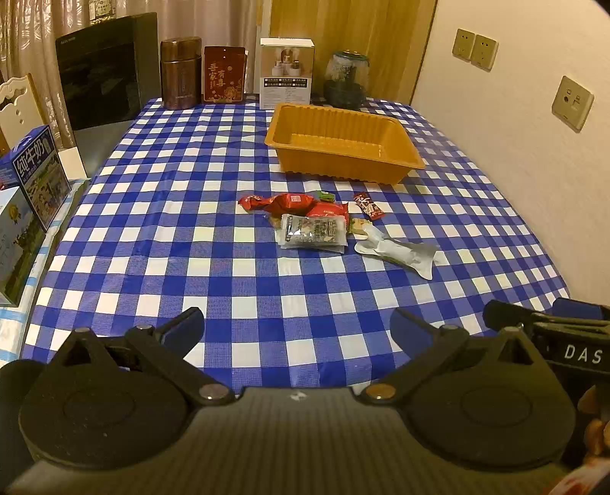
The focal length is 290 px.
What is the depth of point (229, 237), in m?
0.367
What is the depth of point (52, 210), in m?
0.676
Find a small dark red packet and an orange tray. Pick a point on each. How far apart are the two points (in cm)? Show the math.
Small dark red packet: pixel (363, 200), depth ≈ 42.9 cm
Orange tray: pixel (371, 143), depth ≈ 59.4 cm
Difference across the image ≈ 16.7 cm
Depth difference = 59.4 - 42.9 = 16.5 cm
Distance = √(difference across the image² + depth difference²) = √(16.7² + 16.5²) = 23.5 cm
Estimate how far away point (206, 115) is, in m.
0.625
